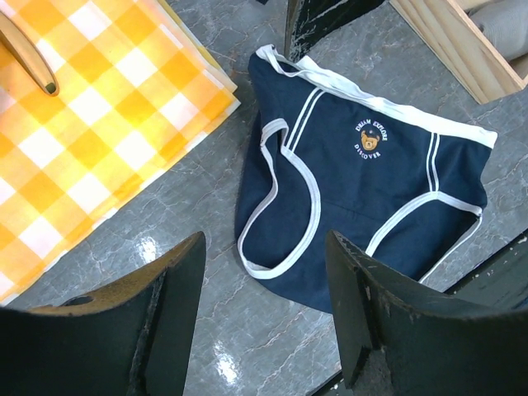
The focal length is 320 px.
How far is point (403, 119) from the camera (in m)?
0.32
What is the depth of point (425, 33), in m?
0.33
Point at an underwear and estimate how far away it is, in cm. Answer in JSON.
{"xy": [343, 160], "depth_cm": 31.3}
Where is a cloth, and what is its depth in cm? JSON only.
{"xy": [142, 95], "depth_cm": 27.4}
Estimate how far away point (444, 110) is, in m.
0.34
